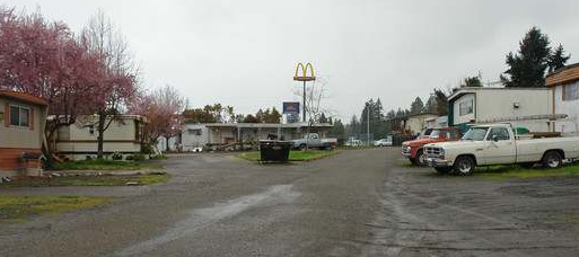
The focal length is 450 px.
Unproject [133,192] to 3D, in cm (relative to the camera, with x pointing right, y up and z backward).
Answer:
(-438, -179, -1251)

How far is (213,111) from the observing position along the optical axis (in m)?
76.0

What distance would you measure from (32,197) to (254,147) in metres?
41.2

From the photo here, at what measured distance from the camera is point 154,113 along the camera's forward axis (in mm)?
44920

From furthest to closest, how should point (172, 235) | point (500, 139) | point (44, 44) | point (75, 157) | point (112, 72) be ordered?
point (75, 157), point (112, 72), point (44, 44), point (500, 139), point (172, 235)

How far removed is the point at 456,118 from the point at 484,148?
22.6 metres

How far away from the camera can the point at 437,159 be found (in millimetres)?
15992

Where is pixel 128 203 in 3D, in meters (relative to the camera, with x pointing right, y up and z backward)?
(-3.73, -1.74, -10.30)

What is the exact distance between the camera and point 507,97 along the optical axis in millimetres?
31218

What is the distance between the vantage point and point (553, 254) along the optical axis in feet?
17.9

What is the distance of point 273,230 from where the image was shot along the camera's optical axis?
277 inches

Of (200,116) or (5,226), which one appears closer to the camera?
(5,226)

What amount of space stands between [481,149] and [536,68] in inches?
1452

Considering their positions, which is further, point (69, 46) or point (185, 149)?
point (185, 149)

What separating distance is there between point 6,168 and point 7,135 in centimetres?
114

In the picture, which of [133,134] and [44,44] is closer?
[44,44]

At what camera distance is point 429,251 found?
18.7 ft

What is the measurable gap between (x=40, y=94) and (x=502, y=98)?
28.4m

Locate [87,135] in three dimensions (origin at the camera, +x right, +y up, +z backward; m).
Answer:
(-14.03, -0.51, -30.91)

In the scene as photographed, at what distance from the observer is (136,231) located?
6.96m

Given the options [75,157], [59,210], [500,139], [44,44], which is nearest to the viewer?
[59,210]

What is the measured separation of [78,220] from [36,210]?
1806mm

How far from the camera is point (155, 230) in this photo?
704 cm
